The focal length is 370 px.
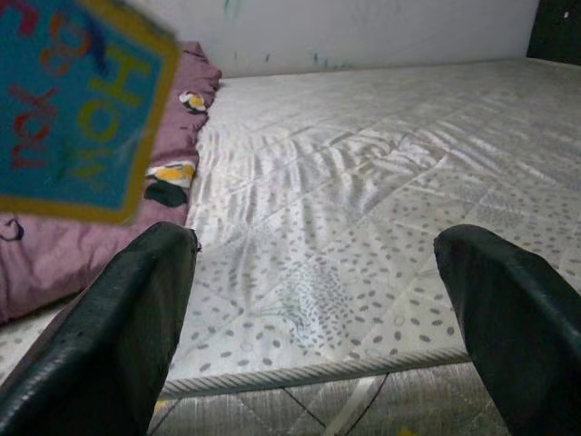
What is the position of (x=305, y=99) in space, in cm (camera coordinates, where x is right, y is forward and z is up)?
(4.5, 103.9, 32.4)

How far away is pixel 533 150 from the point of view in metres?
0.62

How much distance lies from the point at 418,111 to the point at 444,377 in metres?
0.73

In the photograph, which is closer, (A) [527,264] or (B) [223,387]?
(A) [527,264]

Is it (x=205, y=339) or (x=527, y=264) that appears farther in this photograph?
(x=205, y=339)

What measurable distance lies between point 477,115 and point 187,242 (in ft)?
2.86

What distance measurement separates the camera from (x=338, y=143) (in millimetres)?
697

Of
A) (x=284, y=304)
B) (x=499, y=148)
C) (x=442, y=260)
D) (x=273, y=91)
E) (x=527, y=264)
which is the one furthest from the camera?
(x=273, y=91)

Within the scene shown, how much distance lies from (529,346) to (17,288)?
0.38 meters

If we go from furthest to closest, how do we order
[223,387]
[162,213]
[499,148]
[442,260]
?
[499,148], [162,213], [223,387], [442,260]

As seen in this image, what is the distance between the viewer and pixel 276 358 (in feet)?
0.92

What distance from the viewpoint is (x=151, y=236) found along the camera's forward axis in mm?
83

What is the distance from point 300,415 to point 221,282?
0.14 meters

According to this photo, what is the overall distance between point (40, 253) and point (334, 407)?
288mm

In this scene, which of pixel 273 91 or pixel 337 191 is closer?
pixel 337 191

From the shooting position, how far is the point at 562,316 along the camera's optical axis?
0.06 metres

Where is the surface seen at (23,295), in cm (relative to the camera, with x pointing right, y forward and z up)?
(-22.9, 32.0, -6.9)

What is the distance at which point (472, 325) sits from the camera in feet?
0.28

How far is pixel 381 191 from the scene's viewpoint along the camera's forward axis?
1.682 feet

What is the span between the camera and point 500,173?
0.54 m

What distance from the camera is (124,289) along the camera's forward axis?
0.209 ft

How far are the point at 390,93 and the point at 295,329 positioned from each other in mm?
922

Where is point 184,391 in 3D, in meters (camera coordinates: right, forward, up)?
(-0.073, 0.260, -0.123)
